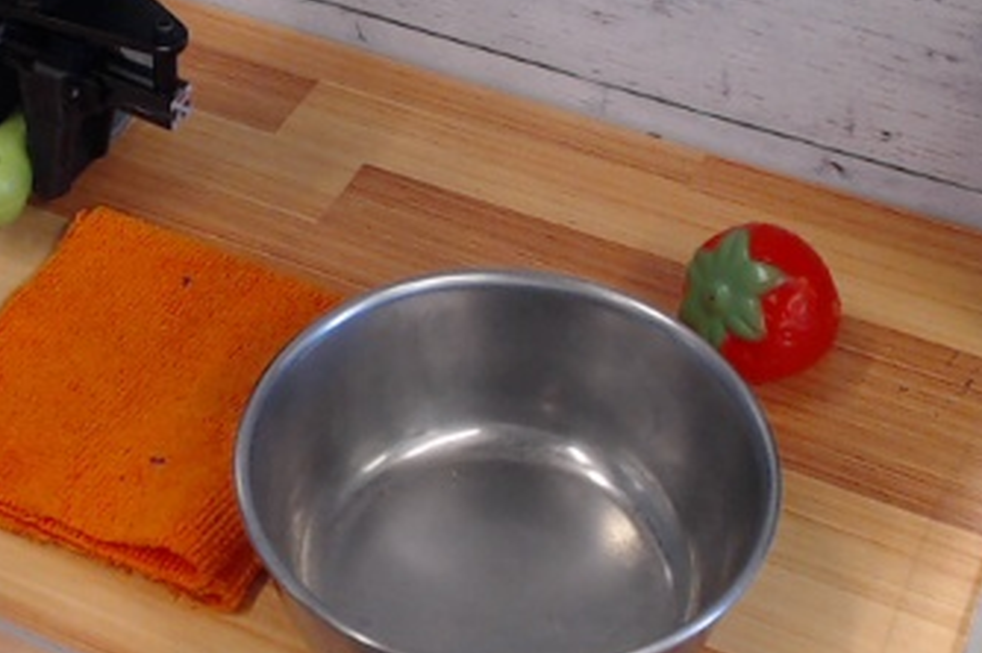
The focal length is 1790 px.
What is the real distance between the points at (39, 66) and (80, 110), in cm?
1.6
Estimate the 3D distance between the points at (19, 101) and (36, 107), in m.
0.045
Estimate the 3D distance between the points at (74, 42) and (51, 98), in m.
0.016
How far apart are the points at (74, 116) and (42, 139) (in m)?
0.017
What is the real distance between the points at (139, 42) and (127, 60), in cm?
2.3
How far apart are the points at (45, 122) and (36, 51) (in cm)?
1.9
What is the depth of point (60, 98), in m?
0.476
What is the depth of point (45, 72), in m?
0.472
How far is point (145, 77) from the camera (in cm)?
47.6
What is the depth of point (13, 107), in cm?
52.3
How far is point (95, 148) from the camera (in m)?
0.517
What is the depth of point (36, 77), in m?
0.475
